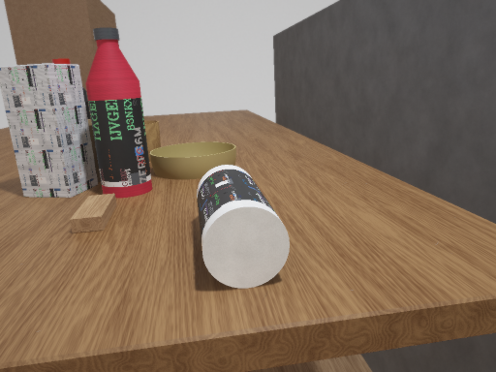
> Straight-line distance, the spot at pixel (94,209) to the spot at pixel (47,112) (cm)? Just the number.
16.8
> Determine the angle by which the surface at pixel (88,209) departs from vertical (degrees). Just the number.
90
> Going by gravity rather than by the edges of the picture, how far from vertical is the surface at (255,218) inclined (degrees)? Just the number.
0
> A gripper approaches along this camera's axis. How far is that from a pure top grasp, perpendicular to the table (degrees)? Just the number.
74
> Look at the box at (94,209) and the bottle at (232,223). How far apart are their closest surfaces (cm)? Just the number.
9.8
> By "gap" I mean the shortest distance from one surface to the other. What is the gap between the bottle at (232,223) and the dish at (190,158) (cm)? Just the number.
13.2
